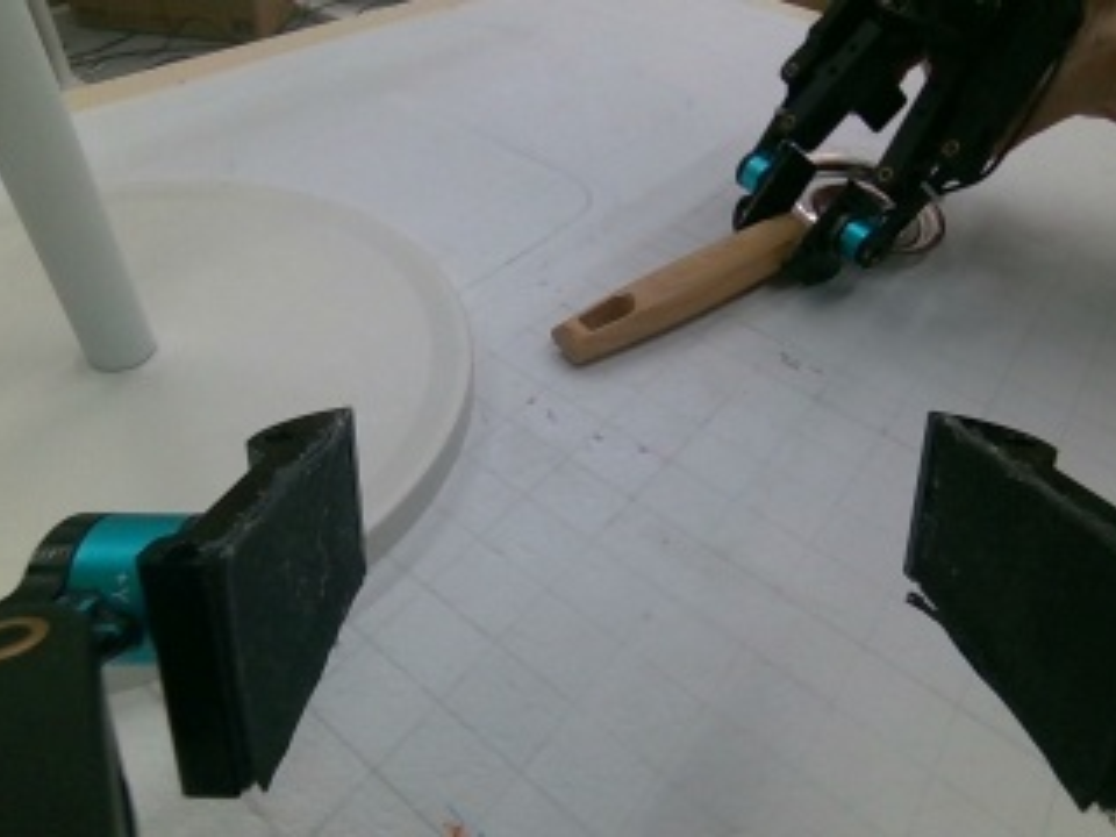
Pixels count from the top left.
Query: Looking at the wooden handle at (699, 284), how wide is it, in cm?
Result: approx. 2.1 cm
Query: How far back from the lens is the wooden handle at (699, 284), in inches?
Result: approx. 10.7 in
